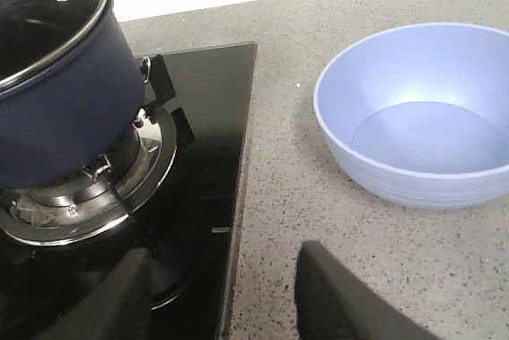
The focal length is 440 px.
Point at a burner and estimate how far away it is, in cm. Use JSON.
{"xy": [66, 211], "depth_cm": 36.6}
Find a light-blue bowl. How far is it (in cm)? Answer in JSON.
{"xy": [412, 101], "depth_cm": 35.8}
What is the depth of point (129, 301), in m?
0.090
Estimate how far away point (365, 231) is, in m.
0.306
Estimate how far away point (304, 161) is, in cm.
36.4
